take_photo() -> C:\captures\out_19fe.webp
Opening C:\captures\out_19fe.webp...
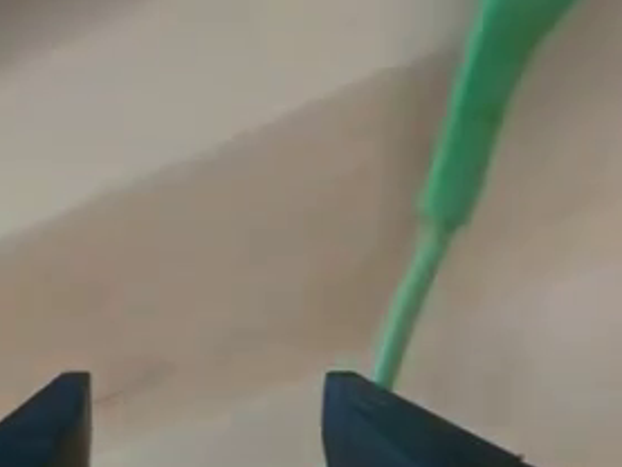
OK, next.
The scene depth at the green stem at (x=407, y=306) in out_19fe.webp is five inches.
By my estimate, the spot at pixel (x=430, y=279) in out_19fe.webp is five inches from the camera.
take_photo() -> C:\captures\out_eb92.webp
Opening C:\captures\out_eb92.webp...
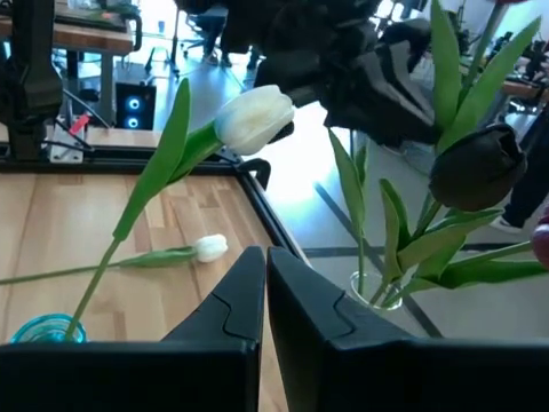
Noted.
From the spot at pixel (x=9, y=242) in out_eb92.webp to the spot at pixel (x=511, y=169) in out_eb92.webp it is twenty-one inches.
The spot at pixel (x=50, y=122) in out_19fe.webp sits six inches from the camera.
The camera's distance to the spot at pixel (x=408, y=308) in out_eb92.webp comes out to seventy-one inches.
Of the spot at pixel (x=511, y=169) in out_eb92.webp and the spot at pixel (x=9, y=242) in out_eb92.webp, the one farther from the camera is the spot at pixel (x=9, y=242) in out_eb92.webp.
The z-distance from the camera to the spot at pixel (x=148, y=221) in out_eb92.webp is twenty-one inches.
